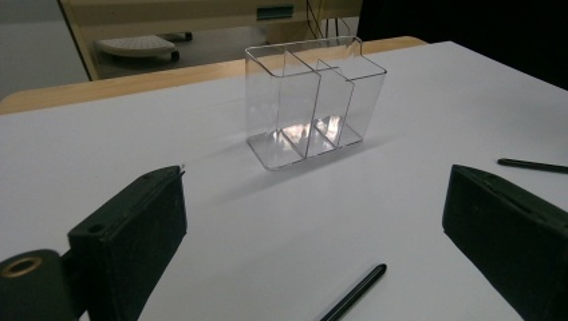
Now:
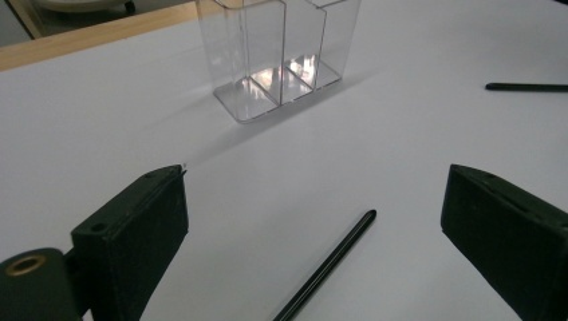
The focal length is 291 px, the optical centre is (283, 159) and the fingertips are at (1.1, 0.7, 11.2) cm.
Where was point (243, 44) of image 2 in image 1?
[280, 103]
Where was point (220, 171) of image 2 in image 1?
[244, 212]
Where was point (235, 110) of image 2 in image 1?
[264, 158]
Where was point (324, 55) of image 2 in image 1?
[349, 119]
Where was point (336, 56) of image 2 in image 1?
[360, 121]
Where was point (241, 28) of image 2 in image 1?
[281, 91]
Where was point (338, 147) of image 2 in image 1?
[354, 202]
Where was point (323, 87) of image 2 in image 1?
[345, 146]
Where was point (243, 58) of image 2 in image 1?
[278, 114]
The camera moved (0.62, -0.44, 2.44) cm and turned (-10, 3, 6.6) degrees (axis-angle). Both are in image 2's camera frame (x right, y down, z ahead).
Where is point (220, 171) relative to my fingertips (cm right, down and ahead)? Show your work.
Match in image 1: (244, 212)
Lens distortion: small
Corrected for the turn = (244, 212) rotated by (10, -3, -6.6) degrees = (233, 166)
Shift in x = 233 - 220 = 13 px
Pixels from centre = 233 - 283 = -50 px
Depth = (focal length × move right - pixels from centre × move ahead) / shift = (291 × 0.62 - (-50) × 2.44) / 13 = (180.42 - (-122)) / 13 = 302.42 / 13 = 23.3 cm
Right of the camera = (x - centre x) × depth / focal length = (220 - 283) × 23.3 / 291 = -5.0 cm
Down from the camera = (y - centre y) × depth / focal length = (171 - 159) × 23.3 / 291 = 1.0 cm
From the fingertips = (right, down, depth) - fingertips = (-5.0, 1.0, 23.3) - (1.1, 0.7, 11.2) = (-6.1, 0.3, 12.1) cm
Is that point where the fingertips would close? no
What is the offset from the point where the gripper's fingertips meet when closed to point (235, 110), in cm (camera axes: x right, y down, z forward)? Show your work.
Match in image 1: (264, 158)
Lens distortion: small, but the shift is too small to rely on once the turn is undone
Depth ≈ 25.0 cm
Right of the camera = (x - centre x) × depth / focal length = (235 - 283) × 25.0 / 291 = -4.1 cm
Down from the camera = (y - centre y) × depth / focal length = (110 - 159) × 25.0 / 291 = -4.2 cm
From the fingertips = (right, down, depth) - fingertips = (-4.1, -4.2, 25.0) - (1.1, 0.7, 11.2) = (-5.2, -4.9, 13.8) cm
Is that point where the fingertips would close? no
